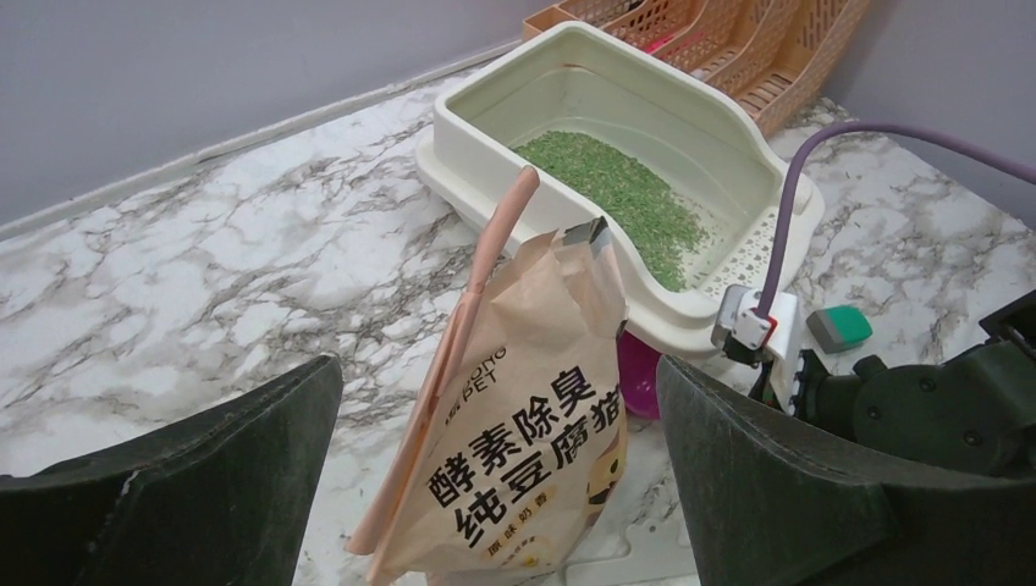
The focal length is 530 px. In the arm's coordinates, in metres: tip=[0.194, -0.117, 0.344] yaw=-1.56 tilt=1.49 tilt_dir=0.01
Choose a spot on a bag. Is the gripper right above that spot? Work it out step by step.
Bag: at (508, 464)
Going straight down, the gripper lands at: (492, 505)
Gap right in the image ≈ 0.007 m
Gap up in the image ≈ 0.018 m
Image right, in the arm's axes = (cos(yaw), sin(yaw)) = (cos(-1.56), sin(-1.56)) = (0.011, -1.000)
Image up, in the arm's axes = (-sin(yaw), cos(yaw)) = (1.000, 0.011)
Move = gap right × image right + gap up × image up = 0.007 × (0.011, -1.000) + 0.018 × (1.000, 0.011) = (0.018, -0.007) m
New position = tip + move = (0.194, -0.117) + (0.018, -0.007) = (0.212, -0.124) m
Distance to move = √(0.018² + (-0.007)²) = 0.019 m
Lined up (within 0.02 m)? 0.019 < 0.02, so yes
